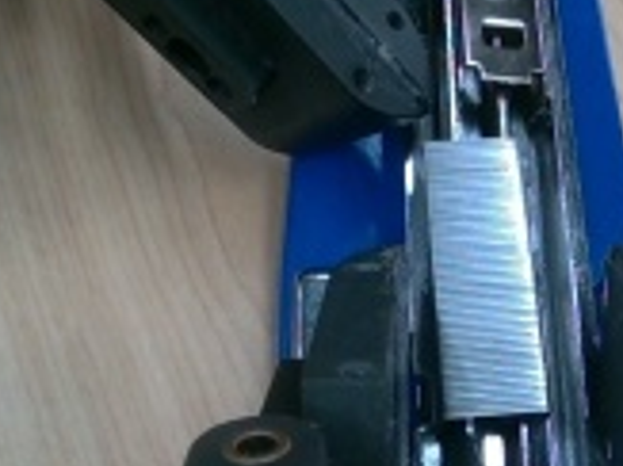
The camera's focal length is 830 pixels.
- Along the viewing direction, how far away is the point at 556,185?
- Approximately 9.5 cm
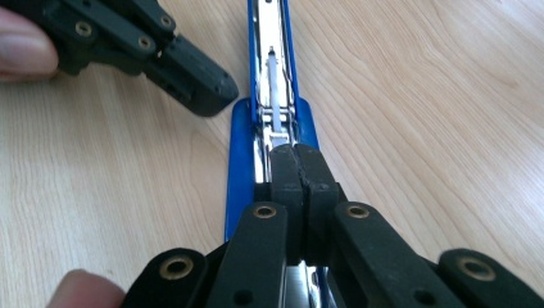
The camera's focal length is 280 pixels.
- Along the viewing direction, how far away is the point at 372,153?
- Approximately 17.3 cm
